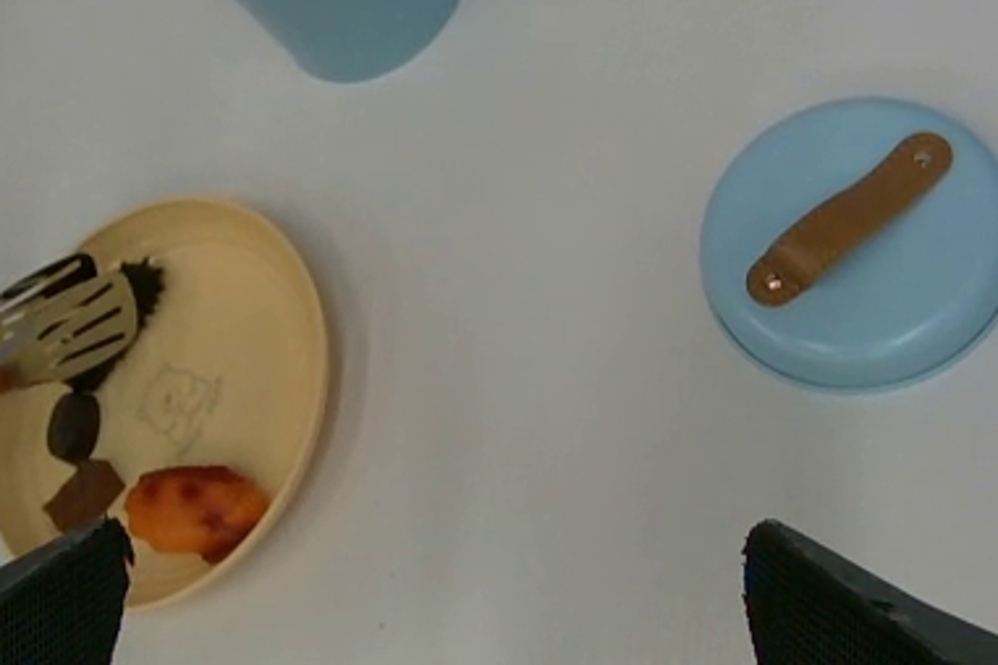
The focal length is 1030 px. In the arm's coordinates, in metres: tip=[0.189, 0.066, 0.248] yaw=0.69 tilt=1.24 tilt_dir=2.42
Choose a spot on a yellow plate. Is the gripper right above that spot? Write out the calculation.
Yellow plate: at (223, 380)
Where the gripper would land: (727, 656)
Offset right in the picture ≈ -0.220 m
Offset up in the picture ≈ 0.132 m
Picture right, in the arm's axes = (cos(yaw), sin(yaw)) = (cos(0.69), sin(0.69)) = (0.771, 0.637)
Picture up, in the arm's axes = (-sin(yaw), cos(yaw)) = (-0.637, 0.771)
Move = offset right × picture right + offset up × picture up = -0.220 × (0.771, 0.637) + 0.132 × (-0.637, 0.771) = (-0.254, -0.038) m
New position = tip + move = (0.189, 0.066) + (-0.254, -0.038) = (-0.065, 0.028) m
Length of the move = √((-0.254)² + (-0.038)²) = 0.257 m
Lined up (within 0.02 m)? 0.257 ≥ 0.02, so no
